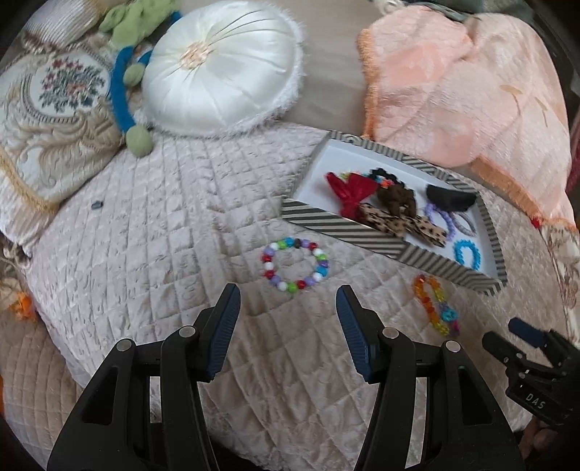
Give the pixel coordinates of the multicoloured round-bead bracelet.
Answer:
(295, 268)

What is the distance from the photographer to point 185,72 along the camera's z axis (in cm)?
33.2

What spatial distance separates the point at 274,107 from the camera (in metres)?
0.381

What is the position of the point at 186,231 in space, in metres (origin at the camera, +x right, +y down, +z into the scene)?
(-0.122, -0.008, 0.252)

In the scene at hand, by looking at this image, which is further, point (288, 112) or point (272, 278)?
point (288, 112)

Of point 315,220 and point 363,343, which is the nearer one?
point 363,343

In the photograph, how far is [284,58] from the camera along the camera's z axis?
334 millimetres

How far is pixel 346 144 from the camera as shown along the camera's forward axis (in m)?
0.389

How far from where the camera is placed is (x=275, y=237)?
25.9cm

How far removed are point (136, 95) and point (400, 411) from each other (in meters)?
0.652

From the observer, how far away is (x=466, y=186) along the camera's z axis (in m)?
0.329

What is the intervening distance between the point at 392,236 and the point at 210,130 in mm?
379

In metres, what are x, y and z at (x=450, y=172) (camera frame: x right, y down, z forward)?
(0.404, -0.162, 0.430)

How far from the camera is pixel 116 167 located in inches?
13.72

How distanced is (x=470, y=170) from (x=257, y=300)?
0.573m

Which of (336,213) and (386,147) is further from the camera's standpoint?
(386,147)

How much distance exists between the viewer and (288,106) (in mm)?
387

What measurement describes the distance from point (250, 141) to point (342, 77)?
27.3 cm
